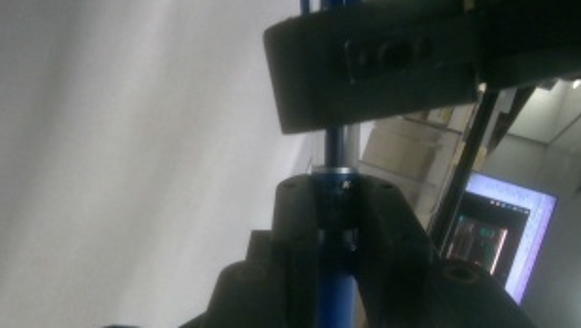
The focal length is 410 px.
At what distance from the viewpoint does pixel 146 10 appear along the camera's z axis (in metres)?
0.13

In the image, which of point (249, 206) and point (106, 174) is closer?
point (106, 174)

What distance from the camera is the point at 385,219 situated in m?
0.07

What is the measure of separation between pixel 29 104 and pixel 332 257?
0.284ft

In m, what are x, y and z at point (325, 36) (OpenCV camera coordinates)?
(0.006, -0.021, 0.067)

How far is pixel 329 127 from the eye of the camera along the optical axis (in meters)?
0.07

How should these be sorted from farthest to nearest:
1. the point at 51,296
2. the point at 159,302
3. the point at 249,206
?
the point at 249,206 → the point at 159,302 → the point at 51,296

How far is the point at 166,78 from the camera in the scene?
150 mm

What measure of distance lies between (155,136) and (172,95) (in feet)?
0.06

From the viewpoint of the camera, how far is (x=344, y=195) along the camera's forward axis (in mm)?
85

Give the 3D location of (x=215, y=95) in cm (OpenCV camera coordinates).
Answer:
(-3.2, -3.0, 18.1)

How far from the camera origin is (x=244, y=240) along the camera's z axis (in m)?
0.26

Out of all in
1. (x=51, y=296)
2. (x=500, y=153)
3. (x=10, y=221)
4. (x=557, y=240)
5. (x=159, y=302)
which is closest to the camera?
(x=10, y=221)

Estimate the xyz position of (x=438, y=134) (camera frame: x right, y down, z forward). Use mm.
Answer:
(105, -21, 289)

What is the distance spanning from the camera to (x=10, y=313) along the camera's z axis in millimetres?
119

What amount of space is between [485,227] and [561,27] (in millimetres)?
1704

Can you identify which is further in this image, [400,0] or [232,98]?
[232,98]

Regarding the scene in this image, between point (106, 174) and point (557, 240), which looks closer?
point (106, 174)

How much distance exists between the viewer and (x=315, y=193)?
0.09 meters

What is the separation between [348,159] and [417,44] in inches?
1.11

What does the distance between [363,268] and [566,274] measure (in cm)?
333.1

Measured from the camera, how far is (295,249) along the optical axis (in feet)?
0.22

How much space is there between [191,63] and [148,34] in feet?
0.08
